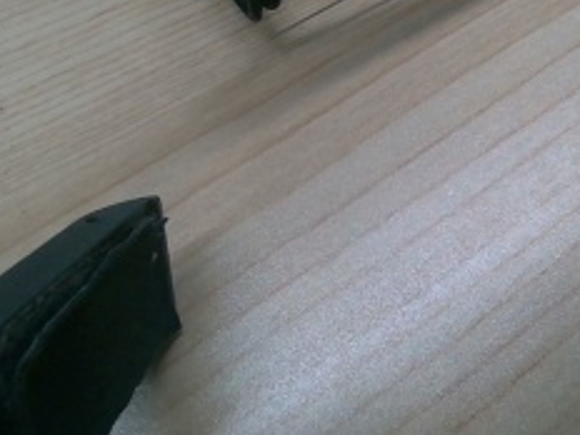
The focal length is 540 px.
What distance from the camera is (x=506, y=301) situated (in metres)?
0.095

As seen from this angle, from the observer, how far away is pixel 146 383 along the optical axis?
0.330 ft

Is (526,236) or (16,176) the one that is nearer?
(526,236)

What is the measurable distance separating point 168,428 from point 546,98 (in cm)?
9.8

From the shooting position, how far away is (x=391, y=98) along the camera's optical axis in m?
0.117

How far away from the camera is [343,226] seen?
106 mm

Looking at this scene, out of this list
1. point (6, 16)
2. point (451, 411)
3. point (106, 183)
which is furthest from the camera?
point (6, 16)

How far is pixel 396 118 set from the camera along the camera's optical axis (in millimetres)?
114

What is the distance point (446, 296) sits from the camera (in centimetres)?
9.8

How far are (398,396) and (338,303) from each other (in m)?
0.019

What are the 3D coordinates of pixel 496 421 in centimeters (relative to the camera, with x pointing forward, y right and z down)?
(8.8, 3.4, 3.4)

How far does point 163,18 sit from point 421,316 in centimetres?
9.4

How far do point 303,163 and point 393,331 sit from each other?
39 mm

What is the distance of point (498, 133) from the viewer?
0.358 ft

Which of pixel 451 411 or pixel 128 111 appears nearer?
pixel 451 411

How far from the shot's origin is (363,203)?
108mm

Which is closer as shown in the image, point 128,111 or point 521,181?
point 521,181

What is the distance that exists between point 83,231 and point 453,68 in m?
0.083

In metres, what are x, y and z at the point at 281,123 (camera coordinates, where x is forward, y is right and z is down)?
(0.118, -0.001, -0.020)

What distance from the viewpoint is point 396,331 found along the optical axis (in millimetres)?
97

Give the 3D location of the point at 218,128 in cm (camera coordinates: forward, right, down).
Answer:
(12.0, -1.5, -1.9)

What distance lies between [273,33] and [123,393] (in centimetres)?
8.6

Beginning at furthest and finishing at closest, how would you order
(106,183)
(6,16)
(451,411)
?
(6,16)
(106,183)
(451,411)
